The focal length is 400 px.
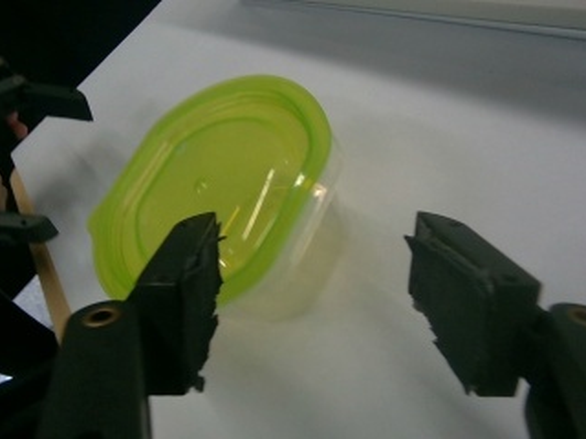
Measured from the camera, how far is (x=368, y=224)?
17.9 centimetres

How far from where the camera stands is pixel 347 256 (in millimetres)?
175

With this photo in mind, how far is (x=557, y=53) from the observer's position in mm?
177

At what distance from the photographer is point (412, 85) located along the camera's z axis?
206mm

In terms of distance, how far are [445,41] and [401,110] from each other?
0.047 m

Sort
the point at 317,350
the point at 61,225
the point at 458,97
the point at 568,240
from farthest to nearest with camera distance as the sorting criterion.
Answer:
the point at 61,225, the point at 458,97, the point at 317,350, the point at 568,240

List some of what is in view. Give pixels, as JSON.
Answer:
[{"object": "tub", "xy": [215, 183]}]

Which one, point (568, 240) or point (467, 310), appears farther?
point (568, 240)

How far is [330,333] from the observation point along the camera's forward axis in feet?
0.532

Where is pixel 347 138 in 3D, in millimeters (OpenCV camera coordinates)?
(28, -43, 209)

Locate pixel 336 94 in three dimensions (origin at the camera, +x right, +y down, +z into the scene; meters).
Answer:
(0.024, -0.072, 0.229)

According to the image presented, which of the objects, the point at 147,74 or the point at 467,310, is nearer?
the point at 467,310

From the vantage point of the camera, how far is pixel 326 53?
0.824 ft

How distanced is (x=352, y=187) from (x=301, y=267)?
46mm

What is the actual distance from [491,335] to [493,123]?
13.2 cm

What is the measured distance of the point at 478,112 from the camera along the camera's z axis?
18.1 centimetres

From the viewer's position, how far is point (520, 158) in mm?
161

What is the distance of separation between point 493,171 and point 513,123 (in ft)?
0.081
